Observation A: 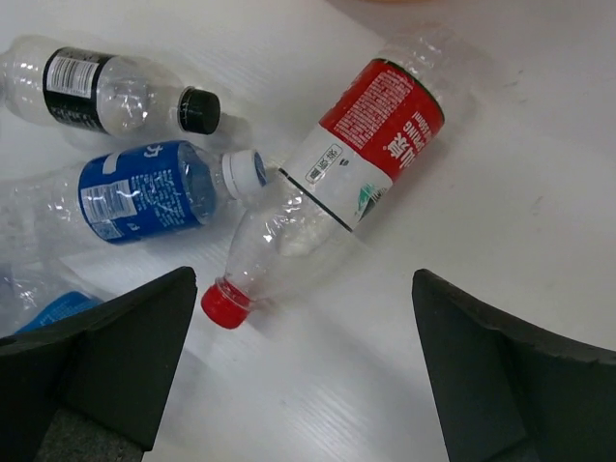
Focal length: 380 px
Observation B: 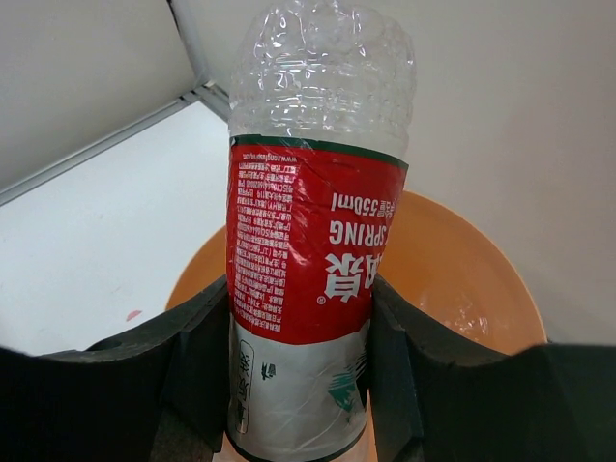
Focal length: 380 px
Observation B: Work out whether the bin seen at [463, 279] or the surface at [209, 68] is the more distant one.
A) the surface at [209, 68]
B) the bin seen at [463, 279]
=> A)
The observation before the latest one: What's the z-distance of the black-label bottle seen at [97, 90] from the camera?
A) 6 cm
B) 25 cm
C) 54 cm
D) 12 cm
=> B)
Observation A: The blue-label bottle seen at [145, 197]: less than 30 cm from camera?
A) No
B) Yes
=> B)
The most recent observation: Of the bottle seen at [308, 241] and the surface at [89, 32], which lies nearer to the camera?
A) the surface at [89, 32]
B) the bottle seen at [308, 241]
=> B)
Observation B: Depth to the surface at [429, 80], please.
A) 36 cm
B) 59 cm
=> A)
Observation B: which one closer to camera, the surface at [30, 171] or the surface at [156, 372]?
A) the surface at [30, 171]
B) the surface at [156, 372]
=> B)
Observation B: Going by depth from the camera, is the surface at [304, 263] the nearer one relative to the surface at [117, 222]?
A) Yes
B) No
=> A)
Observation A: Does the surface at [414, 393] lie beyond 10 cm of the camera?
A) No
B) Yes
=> B)
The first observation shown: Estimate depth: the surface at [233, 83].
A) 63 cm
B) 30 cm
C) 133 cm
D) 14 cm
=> B)
